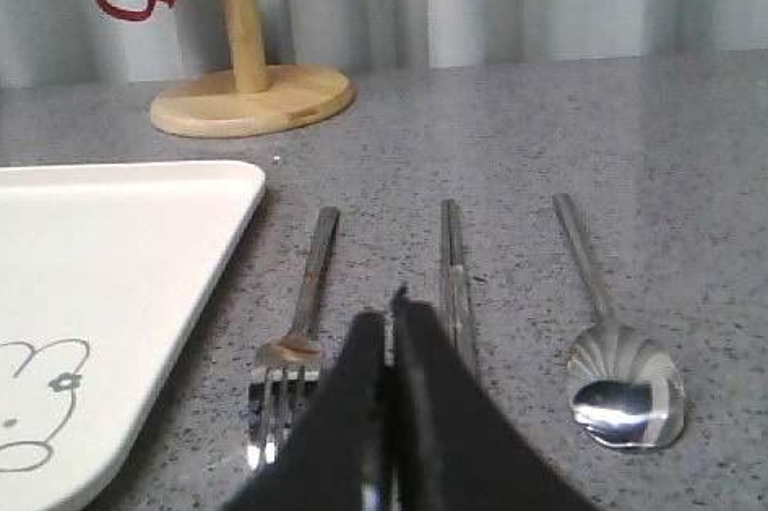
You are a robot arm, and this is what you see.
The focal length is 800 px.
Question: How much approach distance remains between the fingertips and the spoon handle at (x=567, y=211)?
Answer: ~0.258 metres

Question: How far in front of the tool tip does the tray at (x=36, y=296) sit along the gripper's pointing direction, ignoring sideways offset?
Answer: ~0.207 metres

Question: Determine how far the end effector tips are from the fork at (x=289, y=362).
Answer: ~0.156 metres

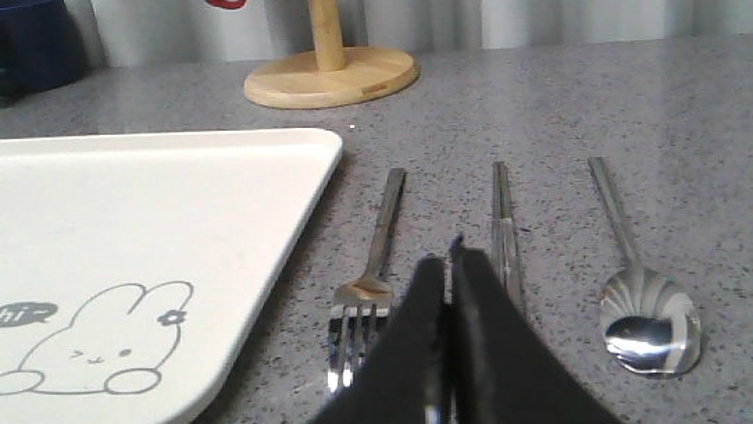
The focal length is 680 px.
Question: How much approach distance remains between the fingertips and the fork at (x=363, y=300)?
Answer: ~0.125 metres

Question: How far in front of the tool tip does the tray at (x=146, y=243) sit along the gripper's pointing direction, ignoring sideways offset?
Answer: ~0.208 metres

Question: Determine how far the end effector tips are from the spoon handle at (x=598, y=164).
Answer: ~0.303 metres

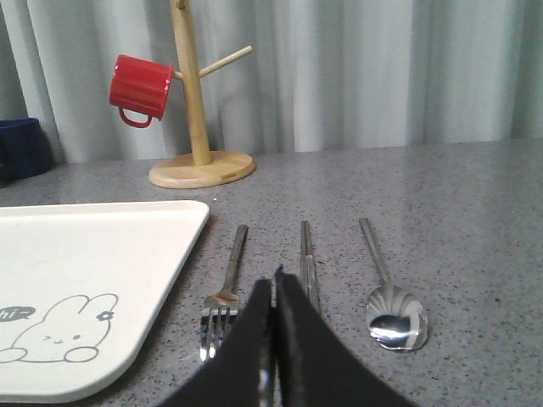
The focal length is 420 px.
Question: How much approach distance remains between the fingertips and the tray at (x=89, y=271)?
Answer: ~0.207 metres

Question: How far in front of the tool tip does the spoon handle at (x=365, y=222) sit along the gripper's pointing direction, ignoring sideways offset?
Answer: ~0.273 metres

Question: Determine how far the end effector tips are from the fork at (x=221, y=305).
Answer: ~0.157 metres

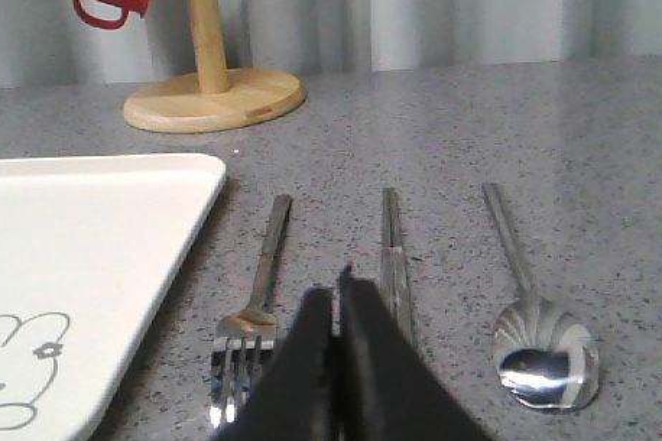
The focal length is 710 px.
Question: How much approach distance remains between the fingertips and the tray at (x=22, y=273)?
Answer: ~0.208 metres

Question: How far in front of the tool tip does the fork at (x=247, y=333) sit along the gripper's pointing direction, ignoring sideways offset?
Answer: ~0.125 metres

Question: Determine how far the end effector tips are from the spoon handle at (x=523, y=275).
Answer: ~0.222 metres

